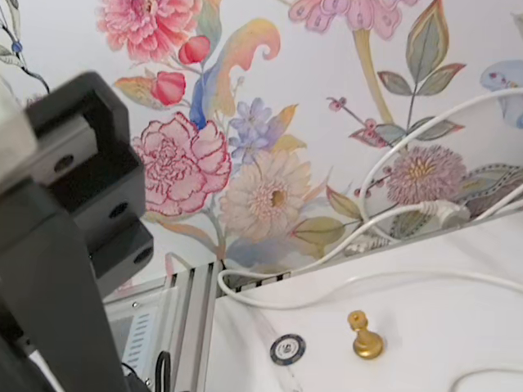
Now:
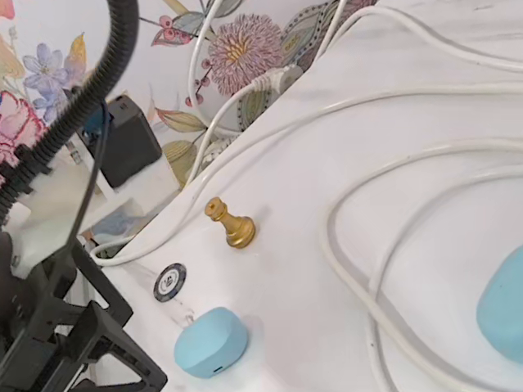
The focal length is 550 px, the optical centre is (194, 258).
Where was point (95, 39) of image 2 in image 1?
[304, 113]
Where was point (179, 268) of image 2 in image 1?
[300, 342]
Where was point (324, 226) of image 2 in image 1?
[447, 387]
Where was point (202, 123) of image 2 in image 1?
[360, 215]
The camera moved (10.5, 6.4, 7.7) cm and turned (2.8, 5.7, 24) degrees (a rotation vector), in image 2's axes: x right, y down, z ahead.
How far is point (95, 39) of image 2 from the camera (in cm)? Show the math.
Match in image 1: (304, 113)
Lens distortion: small, but non-square pixels can throw off triangulation
Depth: about 59.5 cm
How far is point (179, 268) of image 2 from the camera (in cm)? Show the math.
Match in image 1: (300, 342)
Lens distortion: small
Without the rotation = (300, 342) rotated by (-2.8, -5.7, -24) degrees = (276, 328)
Shift in x = 276 - 179 = 97 px
Pixels from centre = 276 - 194 = 82 px
Depth = (focal length * move right - pixels from centre * move ahead) / shift = (550 * 10.5 - 82 * 7.7) / 97 = (5775 - 631.4) / 97 = 5143.6 / 97 = 53.0 cm
